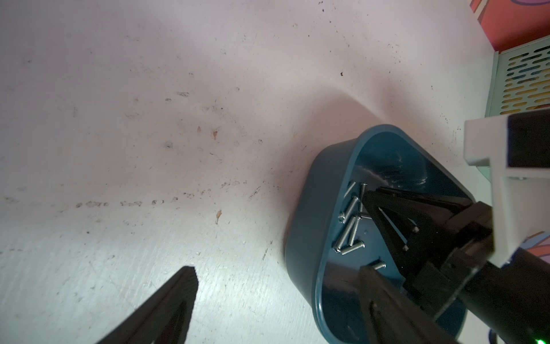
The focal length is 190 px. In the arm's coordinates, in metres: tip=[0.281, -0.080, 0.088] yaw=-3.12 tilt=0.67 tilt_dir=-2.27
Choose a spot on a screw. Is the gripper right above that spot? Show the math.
Screw: pixel (359, 244)
Where the gripper would land: (232, 234)
Offset right in the image ≈ 0.152 m
Offset up in the image ≈ -0.031 m
Image right, in the arm's axes = (cos(yaw), sin(yaw)) = (cos(-3.12), sin(-3.12)) = (-1.000, -0.022)
Image up, in the arm's axes = (-sin(yaw), cos(yaw)) = (0.022, -1.000)
Move = offset right × image right + offset up × image up = 0.152 × (-1.000, -0.022) + (-0.031) × (0.022, -1.000) = (-0.153, 0.028) m
New position = tip + move = (0.281, -0.080) + (-0.153, 0.028) = (0.128, -0.052) m
Length of the move = √((-0.153)² + 0.028²) = 0.156 m
Lined up (within 0.02 m)? 0.156 ≥ 0.02, so no
